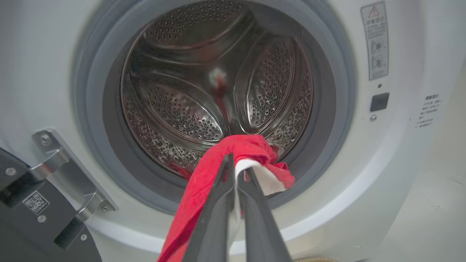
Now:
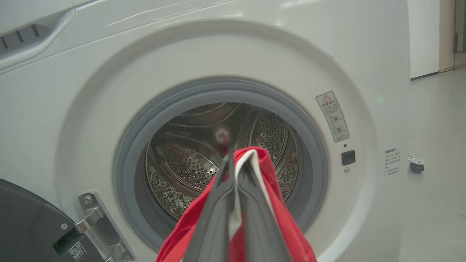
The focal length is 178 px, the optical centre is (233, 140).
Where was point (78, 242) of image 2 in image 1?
[36, 191]
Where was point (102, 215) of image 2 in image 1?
[68, 159]
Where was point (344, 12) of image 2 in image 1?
out of view
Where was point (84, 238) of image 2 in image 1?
[45, 186]
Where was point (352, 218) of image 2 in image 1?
[364, 173]
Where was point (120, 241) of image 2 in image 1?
[96, 190]
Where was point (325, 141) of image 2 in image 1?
[357, 77]
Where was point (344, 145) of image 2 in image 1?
[379, 85]
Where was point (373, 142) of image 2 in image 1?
[416, 84]
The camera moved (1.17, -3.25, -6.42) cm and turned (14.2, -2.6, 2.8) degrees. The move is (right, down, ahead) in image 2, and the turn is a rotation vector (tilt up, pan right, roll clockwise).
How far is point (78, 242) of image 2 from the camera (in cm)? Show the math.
In image 1: (36, 191)
Lens distortion: too large to triangulate
Estimated depth ≈ 23.6 cm
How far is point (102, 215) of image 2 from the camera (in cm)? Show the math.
In image 1: (68, 159)
Lens distortion: too large to triangulate
Estimated depth ≈ 28.4 cm
